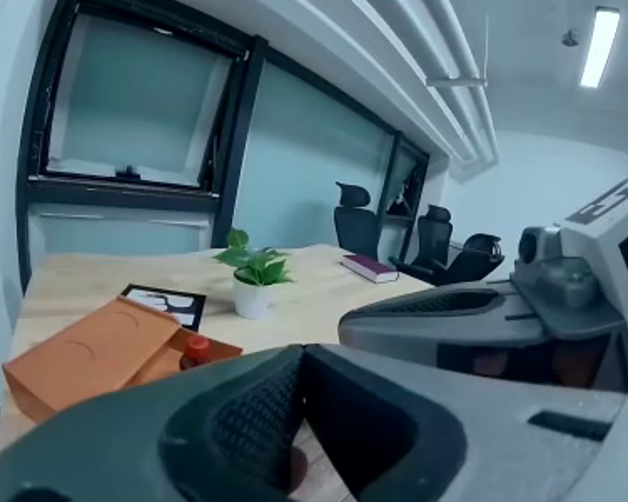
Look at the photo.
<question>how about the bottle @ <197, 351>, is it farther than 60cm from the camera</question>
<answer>No.</answer>
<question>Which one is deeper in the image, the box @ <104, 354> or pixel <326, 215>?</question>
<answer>Pixel <326, 215>.</answer>
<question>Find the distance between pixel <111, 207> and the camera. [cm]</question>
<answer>91.1cm.</answer>
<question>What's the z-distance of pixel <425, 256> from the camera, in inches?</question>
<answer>108.9in.</answer>
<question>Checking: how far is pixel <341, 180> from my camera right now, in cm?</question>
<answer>201.1cm.</answer>
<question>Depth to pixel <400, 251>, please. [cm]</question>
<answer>335.7cm.</answer>
